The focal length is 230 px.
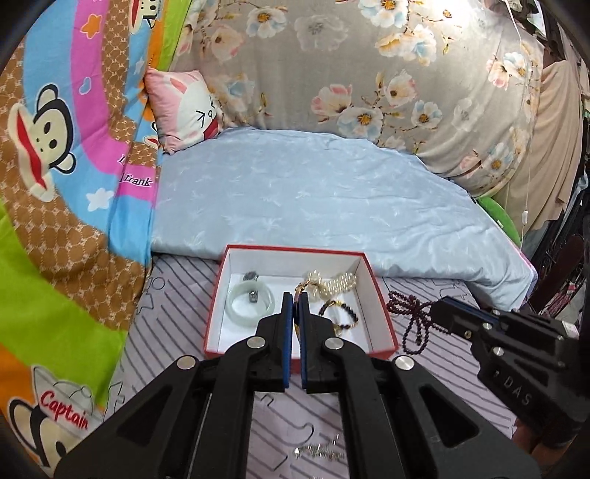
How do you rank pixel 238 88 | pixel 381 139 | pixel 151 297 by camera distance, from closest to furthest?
pixel 151 297 → pixel 238 88 → pixel 381 139

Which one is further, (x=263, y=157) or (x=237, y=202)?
(x=263, y=157)

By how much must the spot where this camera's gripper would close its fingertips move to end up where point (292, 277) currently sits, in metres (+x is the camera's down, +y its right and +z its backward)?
(0.032, -0.003, -0.260)

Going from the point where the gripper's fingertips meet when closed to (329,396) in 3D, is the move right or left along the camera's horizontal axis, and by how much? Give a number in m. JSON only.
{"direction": "right", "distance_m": 0.044}

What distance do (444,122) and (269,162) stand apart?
0.912 metres

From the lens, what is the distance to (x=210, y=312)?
0.250 meters

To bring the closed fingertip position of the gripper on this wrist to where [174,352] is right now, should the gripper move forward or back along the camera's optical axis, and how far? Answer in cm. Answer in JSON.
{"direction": "forward", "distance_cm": 11.6}

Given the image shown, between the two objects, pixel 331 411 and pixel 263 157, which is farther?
pixel 263 157

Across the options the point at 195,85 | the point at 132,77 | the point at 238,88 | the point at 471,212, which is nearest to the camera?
the point at 132,77

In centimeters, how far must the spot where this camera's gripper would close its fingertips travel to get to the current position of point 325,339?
4.8

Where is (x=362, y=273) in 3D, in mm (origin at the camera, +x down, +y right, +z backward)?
(57, 113, -367)

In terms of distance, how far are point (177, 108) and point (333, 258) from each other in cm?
73.4

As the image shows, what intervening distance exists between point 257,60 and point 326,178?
630 millimetres

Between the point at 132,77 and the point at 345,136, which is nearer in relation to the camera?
the point at 132,77

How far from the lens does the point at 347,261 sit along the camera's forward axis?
1.240 feet

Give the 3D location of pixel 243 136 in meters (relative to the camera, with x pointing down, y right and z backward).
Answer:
(-0.431, -0.216, -0.866)

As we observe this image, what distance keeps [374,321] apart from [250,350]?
278 mm

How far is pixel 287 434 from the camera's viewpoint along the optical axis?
19.1 cm

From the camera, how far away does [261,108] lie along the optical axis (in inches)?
35.88

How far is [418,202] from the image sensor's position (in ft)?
2.178

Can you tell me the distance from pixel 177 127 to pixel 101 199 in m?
0.479

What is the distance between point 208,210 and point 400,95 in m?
0.965

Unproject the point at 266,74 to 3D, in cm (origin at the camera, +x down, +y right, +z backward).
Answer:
(-71.2, -12.4, -78.9)

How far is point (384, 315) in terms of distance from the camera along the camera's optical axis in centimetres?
27.8

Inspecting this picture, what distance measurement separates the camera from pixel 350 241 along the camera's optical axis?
0.438 m

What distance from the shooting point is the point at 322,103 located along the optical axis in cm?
89.0

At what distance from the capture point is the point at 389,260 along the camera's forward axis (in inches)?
15.97
